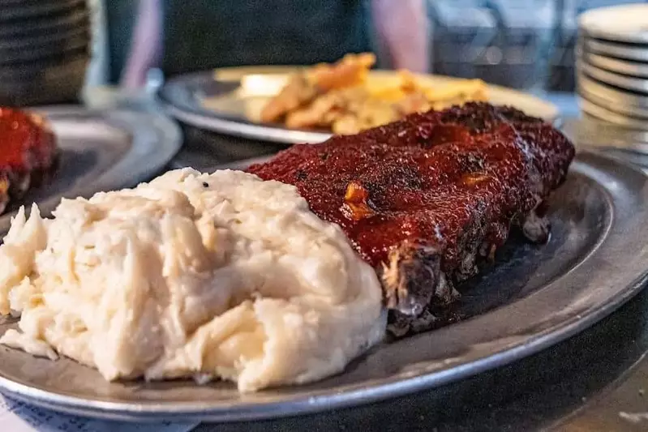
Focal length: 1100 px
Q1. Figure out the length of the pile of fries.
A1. 15.2 cm

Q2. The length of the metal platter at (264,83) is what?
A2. 29.8 cm

